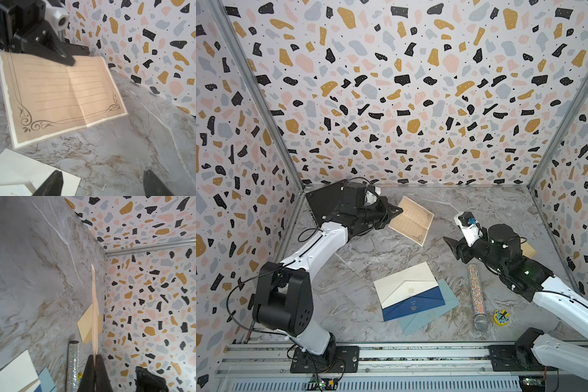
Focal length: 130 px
Shift the hand to face the sheet at pixel (x=59, y=93): how much over and up or down?
1: right: 6.9cm, then up: 1.6cm 2: left: 6.9cm, then up: 1.6cm
Answer: 2
how much further forward from the jaw tips to the sheet at pixel (x=59, y=93)
1: 11.5cm 2: 22.7cm
Answer: 1
